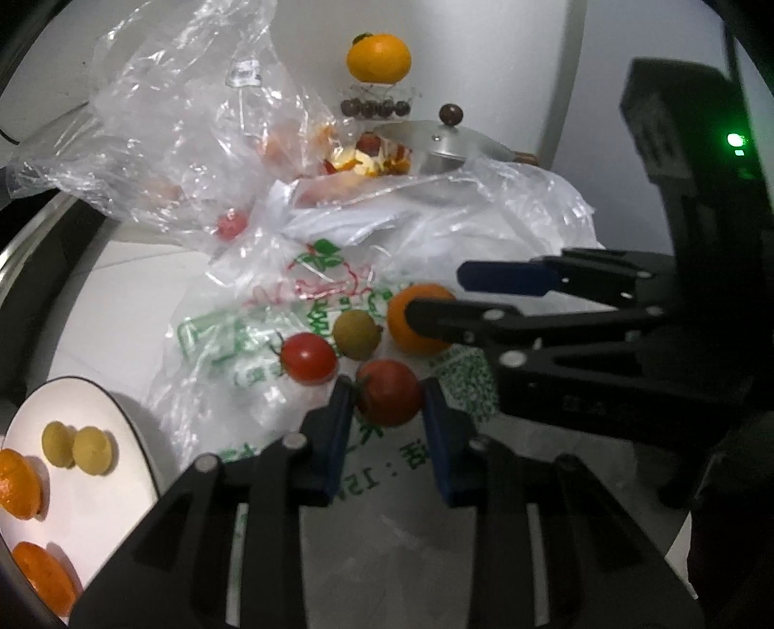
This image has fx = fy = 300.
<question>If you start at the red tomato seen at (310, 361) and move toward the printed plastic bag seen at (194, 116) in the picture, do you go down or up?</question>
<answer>up</answer>
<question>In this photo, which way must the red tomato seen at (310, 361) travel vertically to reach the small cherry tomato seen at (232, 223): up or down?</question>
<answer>up</answer>
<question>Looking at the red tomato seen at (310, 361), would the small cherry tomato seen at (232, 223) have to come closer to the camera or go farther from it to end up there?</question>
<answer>closer</answer>
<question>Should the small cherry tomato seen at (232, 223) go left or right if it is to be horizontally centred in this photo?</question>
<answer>right</answer>
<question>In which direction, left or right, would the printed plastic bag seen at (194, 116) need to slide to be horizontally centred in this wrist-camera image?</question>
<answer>right</answer>
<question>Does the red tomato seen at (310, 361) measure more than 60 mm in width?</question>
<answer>no</answer>
